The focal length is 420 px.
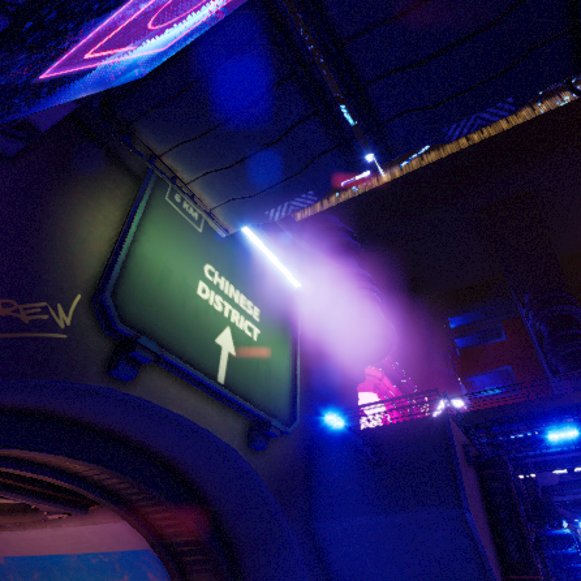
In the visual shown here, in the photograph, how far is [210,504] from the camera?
13.5m

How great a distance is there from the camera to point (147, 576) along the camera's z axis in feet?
51.2

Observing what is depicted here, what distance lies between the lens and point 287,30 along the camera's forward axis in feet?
22.5

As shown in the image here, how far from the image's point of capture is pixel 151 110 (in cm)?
805

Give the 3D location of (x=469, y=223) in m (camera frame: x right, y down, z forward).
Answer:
(33.97, -12.80, 77.97)

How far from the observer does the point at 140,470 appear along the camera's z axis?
467 inches

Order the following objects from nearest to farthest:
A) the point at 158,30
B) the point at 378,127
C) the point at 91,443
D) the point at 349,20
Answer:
1. the point at 158,30
2. the point at 349,20
3. the point at 378,127
4. the point at 91,443

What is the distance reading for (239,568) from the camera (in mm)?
13770

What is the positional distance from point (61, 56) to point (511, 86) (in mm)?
7401

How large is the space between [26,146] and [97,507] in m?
12.9

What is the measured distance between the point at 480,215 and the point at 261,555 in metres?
76.0

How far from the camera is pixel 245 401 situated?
37.5 ft

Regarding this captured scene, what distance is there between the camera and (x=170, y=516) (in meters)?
13.6

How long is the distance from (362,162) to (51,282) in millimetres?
6848

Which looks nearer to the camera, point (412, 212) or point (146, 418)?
point (146, 418)

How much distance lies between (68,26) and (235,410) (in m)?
10.7

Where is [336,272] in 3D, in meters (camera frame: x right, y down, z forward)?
(2.12, -0.83, 18.90)

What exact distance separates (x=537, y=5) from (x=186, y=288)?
9.24m

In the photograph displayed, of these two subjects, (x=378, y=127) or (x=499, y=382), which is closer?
(x=378, y=127)

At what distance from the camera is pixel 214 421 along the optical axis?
11292mm

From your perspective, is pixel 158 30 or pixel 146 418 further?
pixel 146 418

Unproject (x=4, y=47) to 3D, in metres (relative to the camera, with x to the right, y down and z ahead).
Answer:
(-1.82, -1.55, 2.64)

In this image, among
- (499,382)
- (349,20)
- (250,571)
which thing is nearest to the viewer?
(349,20)
